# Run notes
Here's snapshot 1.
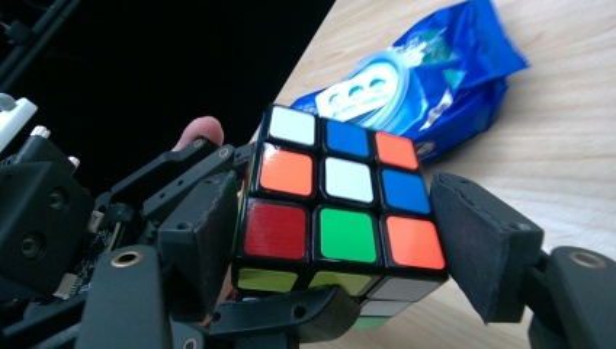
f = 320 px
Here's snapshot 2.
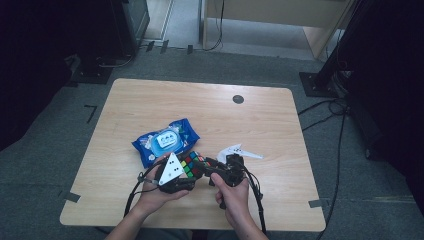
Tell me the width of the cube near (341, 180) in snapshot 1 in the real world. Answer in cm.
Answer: 5.3 cm
